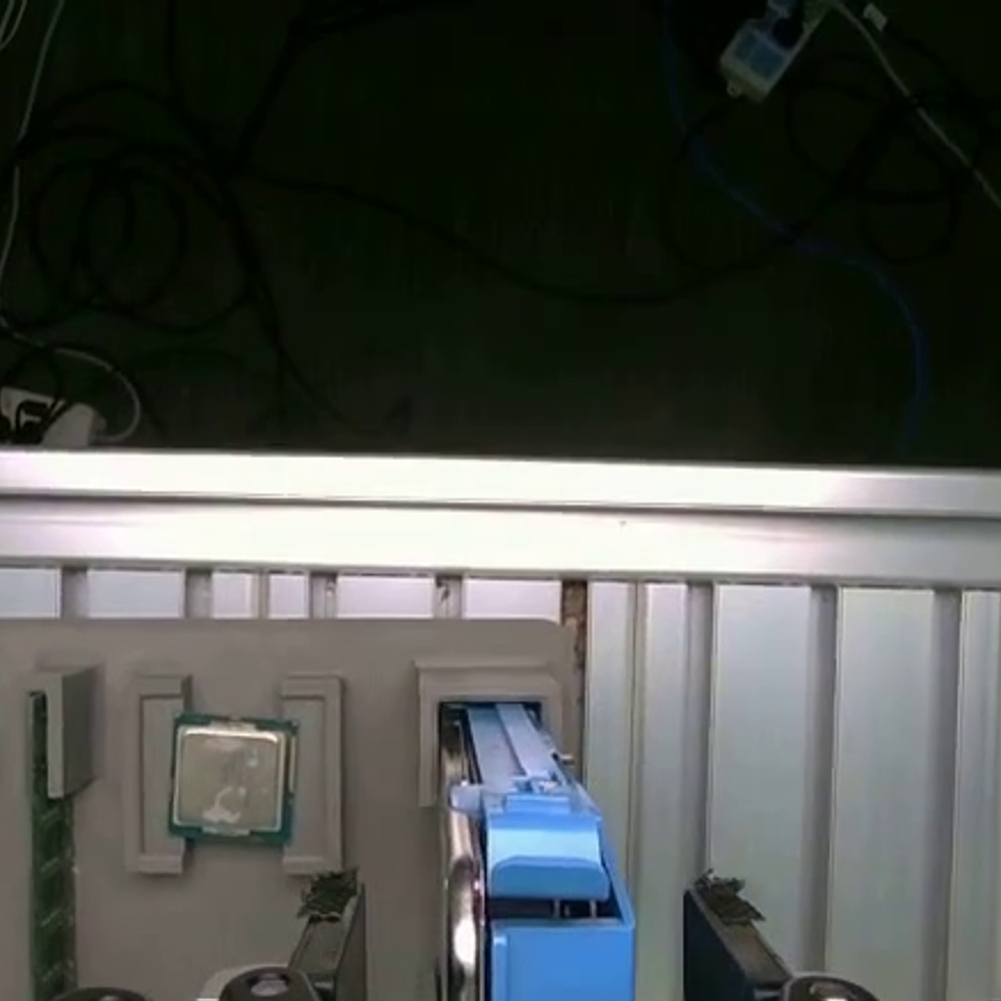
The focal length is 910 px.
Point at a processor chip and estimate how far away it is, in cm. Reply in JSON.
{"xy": [236, 780], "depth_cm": 26.7}
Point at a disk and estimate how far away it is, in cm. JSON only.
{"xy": [538, 915], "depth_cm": 13.0}
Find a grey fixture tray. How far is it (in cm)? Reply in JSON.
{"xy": [115, 654], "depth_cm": 27.7}
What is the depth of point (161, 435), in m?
1.106
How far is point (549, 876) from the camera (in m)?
0.122
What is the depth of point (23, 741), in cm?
27.8
